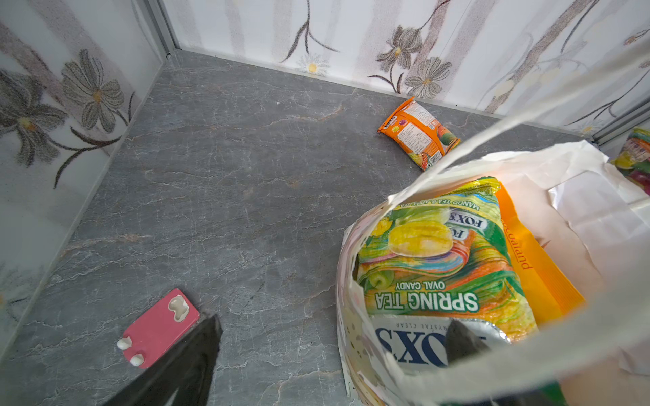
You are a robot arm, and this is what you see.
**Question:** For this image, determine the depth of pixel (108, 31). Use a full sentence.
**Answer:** Pixel (108, 31) has a depth from the camera of 14.4 in.

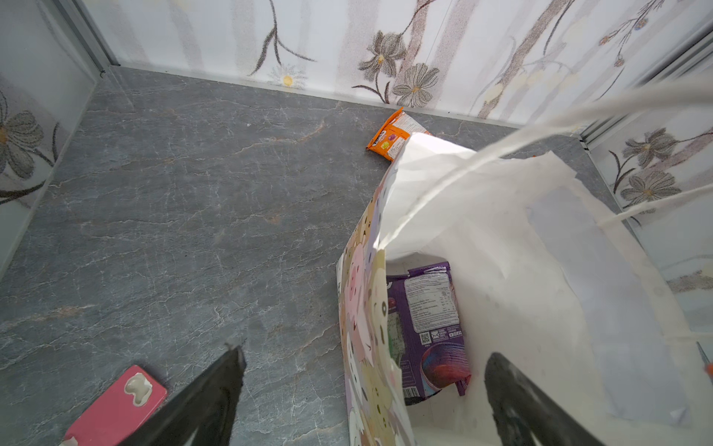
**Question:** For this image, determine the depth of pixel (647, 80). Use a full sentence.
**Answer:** Pixel (647, 80) has a depth from the camera of 25.5 in.

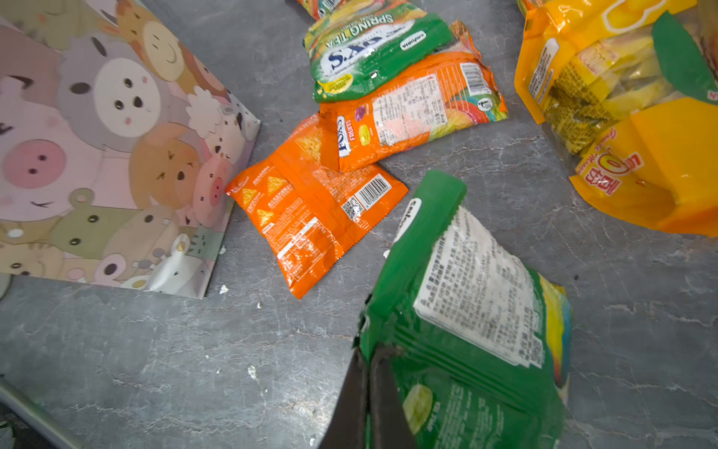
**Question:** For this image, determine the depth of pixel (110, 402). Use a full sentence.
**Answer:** Pixel (110, 402) has a depth from the camera of 10.5 in.

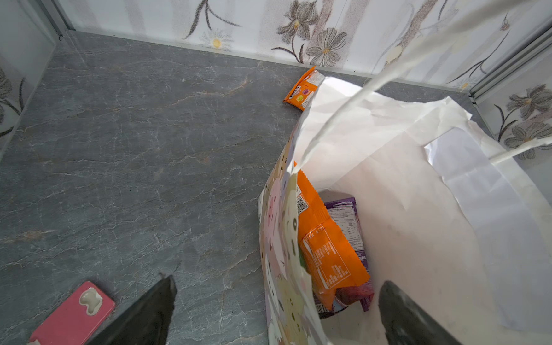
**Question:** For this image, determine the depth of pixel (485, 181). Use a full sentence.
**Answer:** Pixel (485, 181) has a depth from the camera of 6.7 in.

